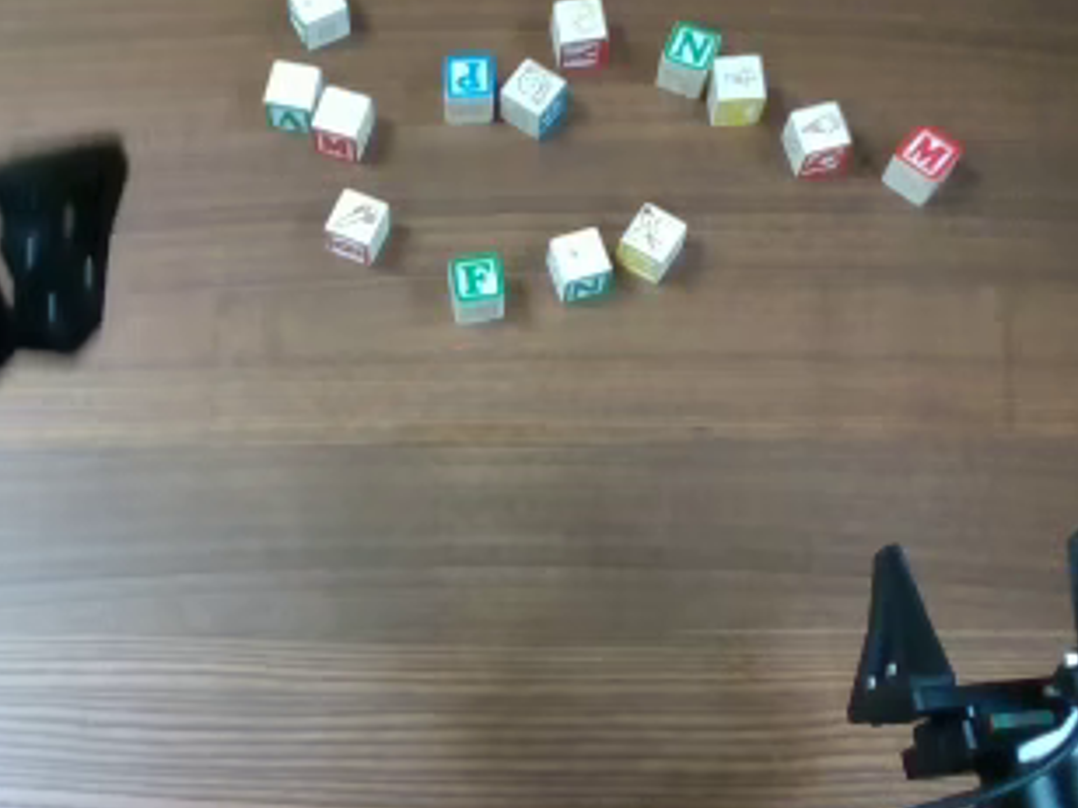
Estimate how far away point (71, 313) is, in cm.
52.2
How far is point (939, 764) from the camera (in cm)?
69.7
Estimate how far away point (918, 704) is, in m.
0.67
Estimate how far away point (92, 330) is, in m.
0.53
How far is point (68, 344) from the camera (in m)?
0.53
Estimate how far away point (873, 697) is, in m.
0.72
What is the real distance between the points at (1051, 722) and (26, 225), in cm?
46.0
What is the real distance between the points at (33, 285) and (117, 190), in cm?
6.3
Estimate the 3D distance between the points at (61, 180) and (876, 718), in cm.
41.7
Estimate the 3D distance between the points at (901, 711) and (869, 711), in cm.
3.0
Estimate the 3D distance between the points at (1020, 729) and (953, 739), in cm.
2.7
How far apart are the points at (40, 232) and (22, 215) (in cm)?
0.8
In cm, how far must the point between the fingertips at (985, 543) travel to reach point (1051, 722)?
9.9
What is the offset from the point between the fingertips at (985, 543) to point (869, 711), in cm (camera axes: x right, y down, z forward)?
-6.1, 7.4, -2.9
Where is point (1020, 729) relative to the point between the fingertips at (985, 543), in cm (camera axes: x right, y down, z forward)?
-0.8, 7.8, -6.6
